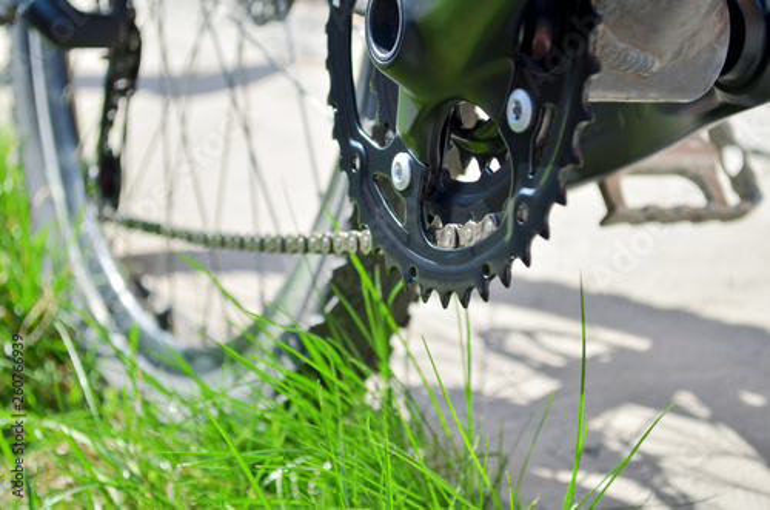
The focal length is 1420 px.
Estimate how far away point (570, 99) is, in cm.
58.9
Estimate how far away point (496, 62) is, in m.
0.62
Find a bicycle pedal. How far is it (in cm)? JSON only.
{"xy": [695, 171], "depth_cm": 90.2}
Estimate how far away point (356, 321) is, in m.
0.78
